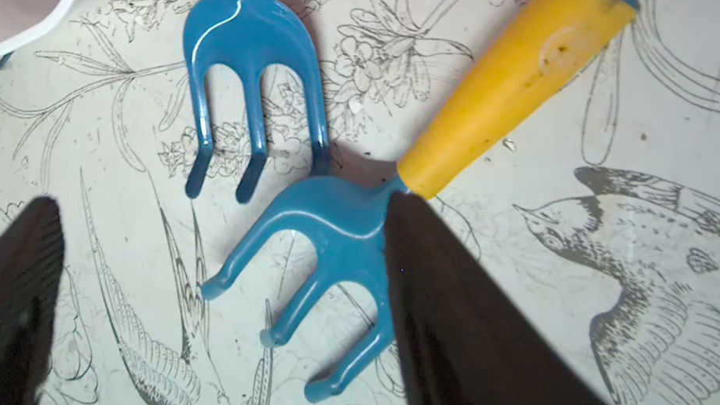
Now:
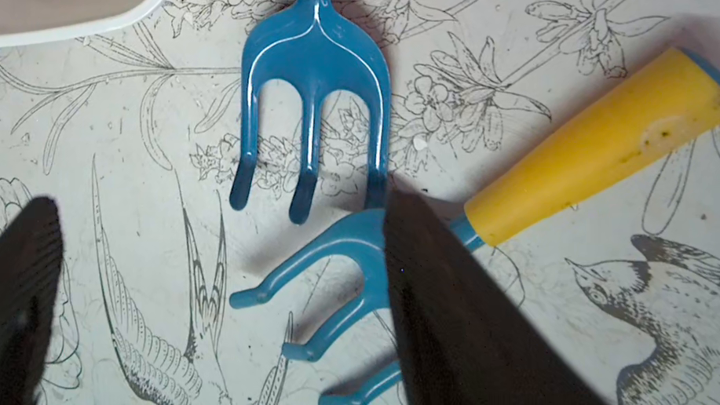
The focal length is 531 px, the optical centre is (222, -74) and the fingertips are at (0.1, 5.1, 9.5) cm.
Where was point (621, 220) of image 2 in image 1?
[560, 155]
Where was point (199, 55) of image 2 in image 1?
[153, 54]
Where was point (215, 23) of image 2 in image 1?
[161, 22]
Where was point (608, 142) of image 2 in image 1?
[511, 68]
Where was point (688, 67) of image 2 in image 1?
out of view
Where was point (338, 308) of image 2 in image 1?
[300, 286]
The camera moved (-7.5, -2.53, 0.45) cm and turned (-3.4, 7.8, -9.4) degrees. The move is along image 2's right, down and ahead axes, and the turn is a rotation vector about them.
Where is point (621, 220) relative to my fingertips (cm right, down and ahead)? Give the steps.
Match in image 1: (560, 155)
Lens distortion: small
With the camera's turn undone = (560, 155) rotated by (3.4, -7.8, 9.4) degrees = (425, 146)
Disparity in x = 425 - 621 = -196 px
Pixels from centre = 425 - 222 = 203 px
Depth = (focal length × move right - pixels from centre × move ahead) / disparity = (531 × (-7.5) - 203 × 0.45) / (-196) = (-3982.5 - 91.35) / (-196) = -4073.85 / (-196) = 20.8 cm
Right of the camera ≈ 15.7 cm
Down from the camera ≈ 10.8 cm
Offset = (right, down, depth) - fingertips = (15.7, 10.8, 20.8) - (0.1, 5.1, 9.5) = (15.6, 5.7, 11.3) cm
Would the fingertips close on that exact spot? no
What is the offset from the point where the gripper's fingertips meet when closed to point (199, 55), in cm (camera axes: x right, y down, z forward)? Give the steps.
Match in image 1: (153, 54)
Lens distortion: small
With the camera's turn undone = (153, 54) rotated by (3.4, -7.8, 9.4) degrees = (61, 5)
Disparity in x = 61 - 199 = -138 px
Pixels from centre = 61 - 222 = -161 px
Depth = (focal length × move right - pixels from centre × move ahead) / disparity = (531 × (-7.5) - (-161) × 0.45) / (-138) = (-3982.5 - (-72.45)) / (-138) = -3910.05 / (-138) = 28.3 cm
Right of the camera ≈ -1.2 cm
Down from the camera ≈ 6.4 cm
Offset = (right, down, depth) - fingertips = (-1.2, 6.4, 28.3) - (0.1, 5.1, 9.5) = (-1.3, 1.3, 18.8) cm
Would the fingertips close on that exact spot? no
